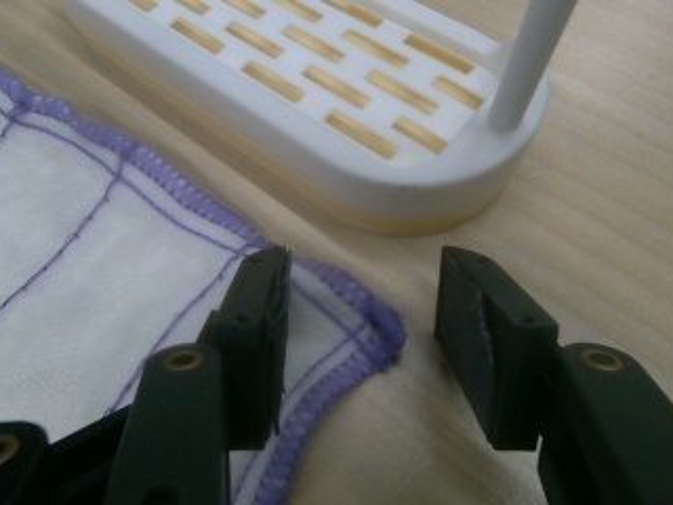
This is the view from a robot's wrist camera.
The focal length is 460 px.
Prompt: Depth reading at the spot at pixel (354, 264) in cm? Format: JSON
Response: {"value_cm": 11.8}

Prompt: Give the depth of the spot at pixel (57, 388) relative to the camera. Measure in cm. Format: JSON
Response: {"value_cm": 10.7}

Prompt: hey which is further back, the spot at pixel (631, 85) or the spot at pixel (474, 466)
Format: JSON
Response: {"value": "spot at pixel (631, 85)"}

